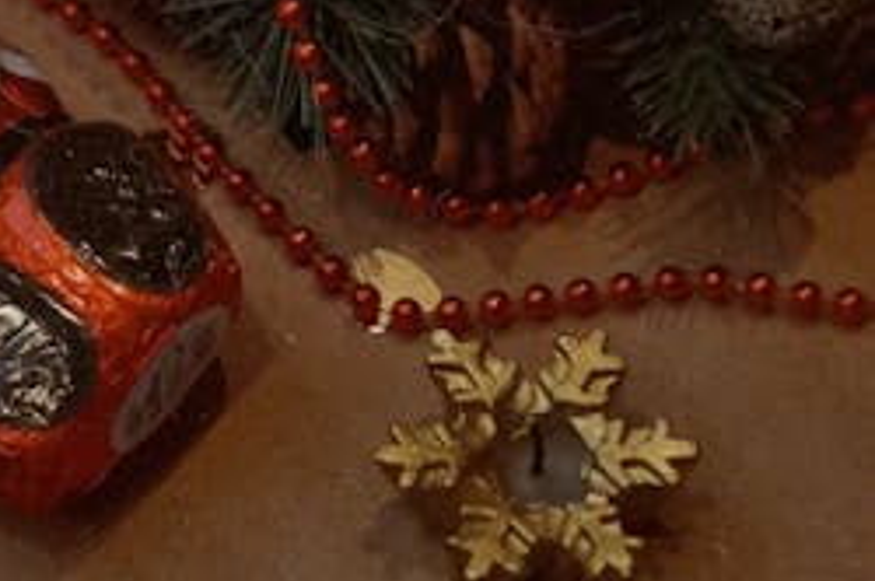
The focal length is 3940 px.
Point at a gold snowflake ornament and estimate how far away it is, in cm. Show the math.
Location: (533, 467)
Edges: (397, 425), (638, 505)
Apparent span = √((638 - 397)² + (505 - 425)²) = 254 px
Real span ≈ 4.2 cm
Distance from the camera = focal length × real span / apparent span = 3940 × 4.2 / 254 = 65.1 cm
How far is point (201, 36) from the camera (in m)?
0.72
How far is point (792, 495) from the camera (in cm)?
68.1
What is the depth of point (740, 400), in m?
0.69
